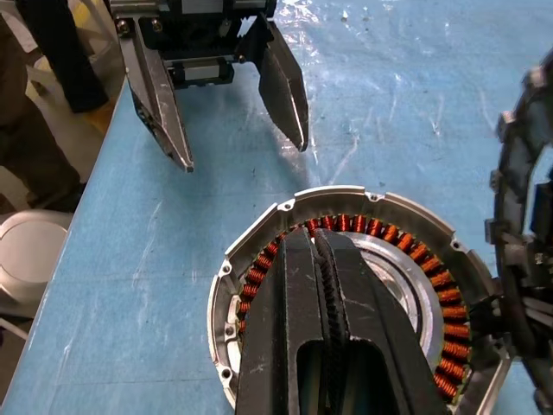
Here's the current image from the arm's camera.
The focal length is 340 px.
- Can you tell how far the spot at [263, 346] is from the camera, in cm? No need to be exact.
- Approximately 6 cm
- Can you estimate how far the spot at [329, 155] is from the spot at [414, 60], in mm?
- Approximately 116 mm
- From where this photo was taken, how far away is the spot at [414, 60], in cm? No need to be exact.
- Approximately 25 cm
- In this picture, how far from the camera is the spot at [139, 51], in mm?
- Approximately 148 mm
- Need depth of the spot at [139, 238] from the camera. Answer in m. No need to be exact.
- Approximately 0.17 m
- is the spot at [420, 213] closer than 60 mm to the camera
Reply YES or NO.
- NO
